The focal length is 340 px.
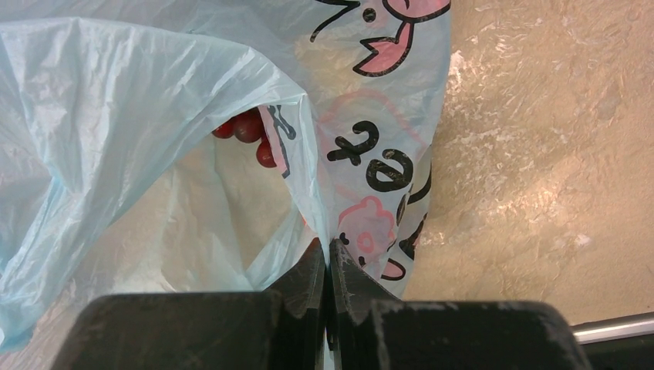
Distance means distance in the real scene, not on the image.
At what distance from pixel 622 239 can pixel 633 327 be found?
0.211ft

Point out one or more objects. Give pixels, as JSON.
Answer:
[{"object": "plastic bag", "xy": [116, 100]}]

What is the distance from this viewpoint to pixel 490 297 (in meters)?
0.253

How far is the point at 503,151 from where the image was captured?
23.0 centimetres

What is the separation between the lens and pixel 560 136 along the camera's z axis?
219mm

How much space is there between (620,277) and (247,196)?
27.9 centimetres

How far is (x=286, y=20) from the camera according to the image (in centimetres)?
23.4

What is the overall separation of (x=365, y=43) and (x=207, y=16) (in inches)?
4.55

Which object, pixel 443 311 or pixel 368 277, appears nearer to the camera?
pixel 443 311

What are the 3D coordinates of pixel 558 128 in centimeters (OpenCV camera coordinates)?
(14.9, -4.0, 21.8)

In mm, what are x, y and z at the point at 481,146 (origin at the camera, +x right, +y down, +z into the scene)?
(104, -30, 233)

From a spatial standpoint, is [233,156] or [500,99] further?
[233,156]

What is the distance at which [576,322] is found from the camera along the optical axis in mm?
240

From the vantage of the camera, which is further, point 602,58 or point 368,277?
point 602,58

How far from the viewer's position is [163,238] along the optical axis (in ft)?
0.816

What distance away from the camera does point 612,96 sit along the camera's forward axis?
0.207 meters

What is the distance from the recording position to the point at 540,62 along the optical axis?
0.213m

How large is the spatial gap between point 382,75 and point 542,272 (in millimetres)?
181
